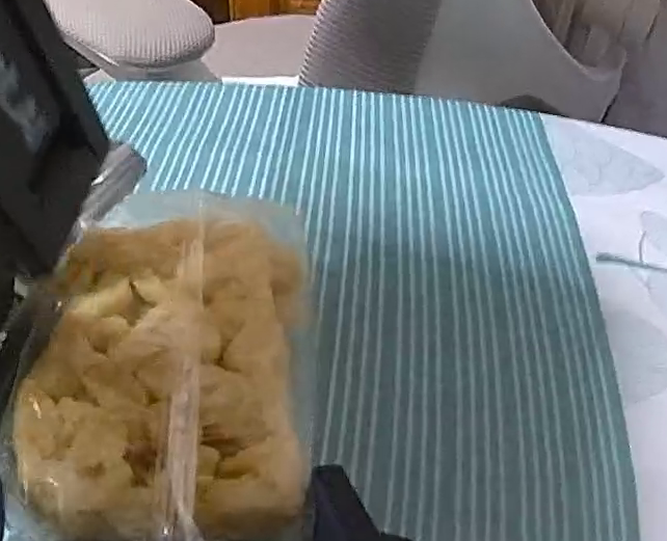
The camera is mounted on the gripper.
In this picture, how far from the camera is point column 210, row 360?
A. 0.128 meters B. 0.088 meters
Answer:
A. 0.128 meters
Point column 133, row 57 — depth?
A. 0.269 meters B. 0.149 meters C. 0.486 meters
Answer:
A. 0.269 meters
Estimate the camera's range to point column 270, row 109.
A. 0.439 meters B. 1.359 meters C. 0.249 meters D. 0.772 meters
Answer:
C. 0.249 meters
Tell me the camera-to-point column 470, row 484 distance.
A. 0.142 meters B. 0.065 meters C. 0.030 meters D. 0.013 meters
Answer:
A. 0.142 meters
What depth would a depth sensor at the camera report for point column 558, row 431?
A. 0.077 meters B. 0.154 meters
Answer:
B. 0.154 meters
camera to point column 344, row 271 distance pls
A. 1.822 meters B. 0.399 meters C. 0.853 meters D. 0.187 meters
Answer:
D. 0.187 meters
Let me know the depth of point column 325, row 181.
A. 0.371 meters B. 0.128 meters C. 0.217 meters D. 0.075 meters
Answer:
C. 0.217 meters
